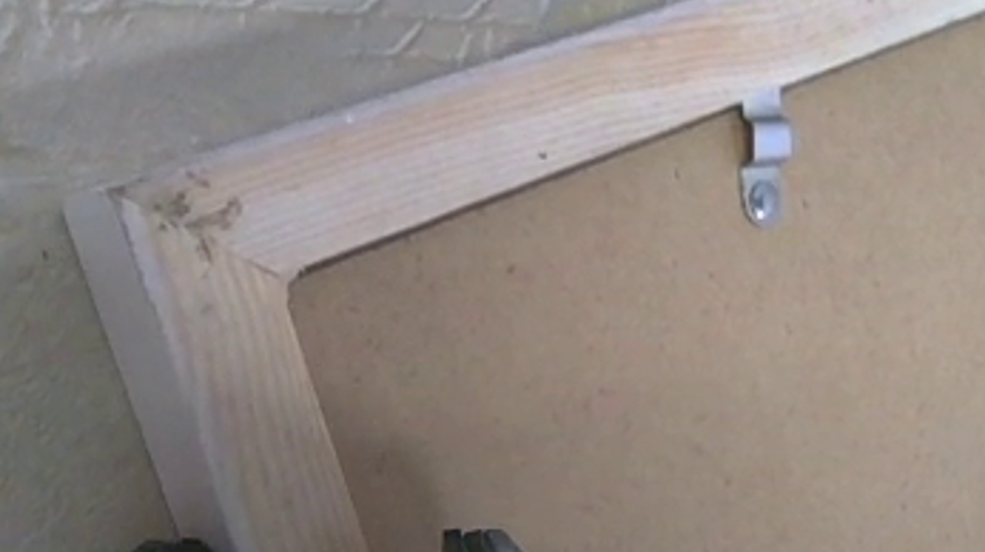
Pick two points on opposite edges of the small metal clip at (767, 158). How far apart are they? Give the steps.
Real span ≈ 2.0 cm
Endpoints: (767, 92), (767, 226)
Span in the image = 226 - 92 = 134 px
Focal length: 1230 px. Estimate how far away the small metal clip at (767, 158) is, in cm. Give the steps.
Distance from the camera = focal length × real span / span in the image = 1230 × 2.0 / 134 = 18.4 cm
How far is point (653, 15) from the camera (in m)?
0.172
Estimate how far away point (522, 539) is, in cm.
17.1
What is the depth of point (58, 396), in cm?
14.6
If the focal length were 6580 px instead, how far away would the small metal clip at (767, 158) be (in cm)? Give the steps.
Distance from the camera = focal length × real span / span in the image = 6580 × 2.0 / 134 = 98.2 cm
